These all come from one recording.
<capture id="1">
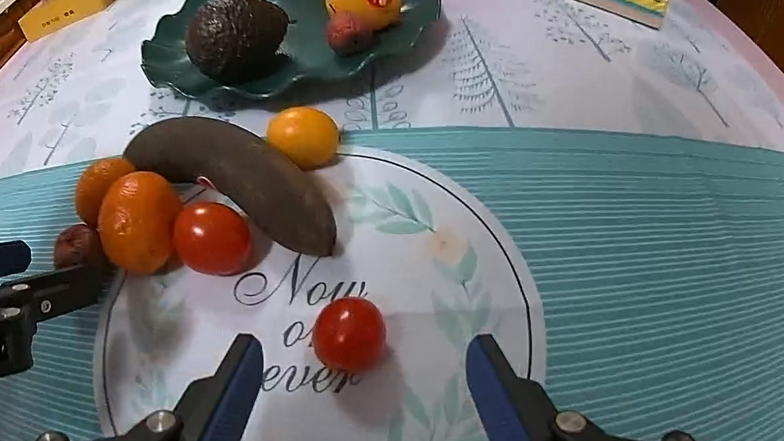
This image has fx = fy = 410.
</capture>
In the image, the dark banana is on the left.
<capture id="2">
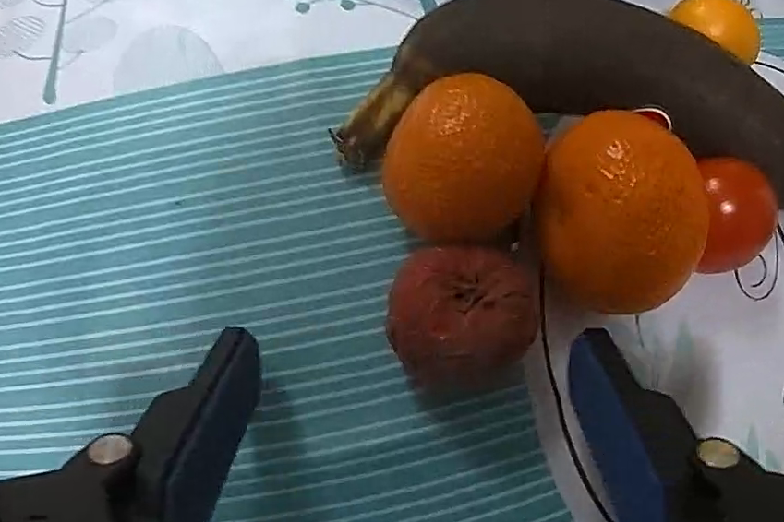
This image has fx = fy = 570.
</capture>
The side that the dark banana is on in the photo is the right.
